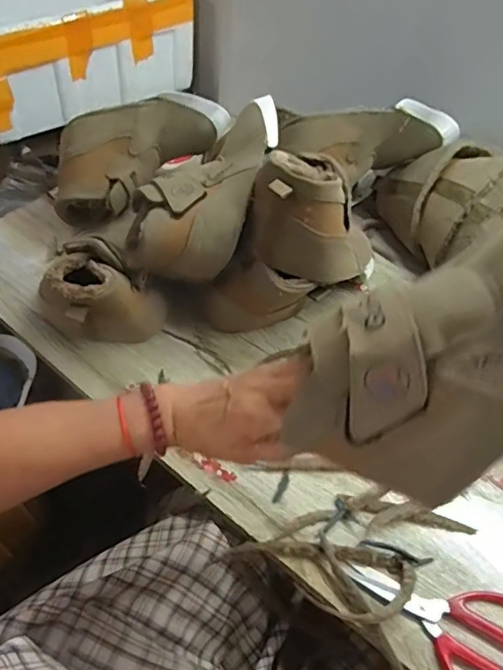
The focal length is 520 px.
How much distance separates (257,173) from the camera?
23.15 inches

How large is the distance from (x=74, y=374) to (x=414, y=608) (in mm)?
429

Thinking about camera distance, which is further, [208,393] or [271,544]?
[271,544]

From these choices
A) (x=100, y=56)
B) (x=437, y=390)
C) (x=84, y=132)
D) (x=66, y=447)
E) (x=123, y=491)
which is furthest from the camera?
(x=123, y=491)

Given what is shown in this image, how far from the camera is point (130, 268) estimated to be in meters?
0.584

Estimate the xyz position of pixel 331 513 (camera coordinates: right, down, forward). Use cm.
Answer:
(7.7, 17.8, 52.2)

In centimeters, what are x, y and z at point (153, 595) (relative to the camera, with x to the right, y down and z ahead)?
(-9.4, 24.7, 47.4)

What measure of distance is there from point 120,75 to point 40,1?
0.904 feet

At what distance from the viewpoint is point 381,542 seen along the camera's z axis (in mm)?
504

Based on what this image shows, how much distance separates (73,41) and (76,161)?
265mm

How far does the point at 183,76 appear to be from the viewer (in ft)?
3.367

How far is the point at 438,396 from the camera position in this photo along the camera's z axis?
0.321 metres

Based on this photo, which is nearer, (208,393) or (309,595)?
(208,393)

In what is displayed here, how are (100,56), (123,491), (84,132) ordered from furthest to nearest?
(123,491), (100,56), (84,132)

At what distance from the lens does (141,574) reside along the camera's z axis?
46.2 cm

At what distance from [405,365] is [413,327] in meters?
0.024

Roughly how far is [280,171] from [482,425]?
0.338 m

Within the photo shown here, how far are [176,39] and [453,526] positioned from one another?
90.0 cm

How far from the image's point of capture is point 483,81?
0.956 metres

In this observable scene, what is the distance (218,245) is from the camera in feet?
1.896

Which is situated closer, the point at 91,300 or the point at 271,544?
the point at 271,544

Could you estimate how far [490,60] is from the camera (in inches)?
36.64

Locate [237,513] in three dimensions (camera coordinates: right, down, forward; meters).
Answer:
(-0.016, 0.179, 0.514)
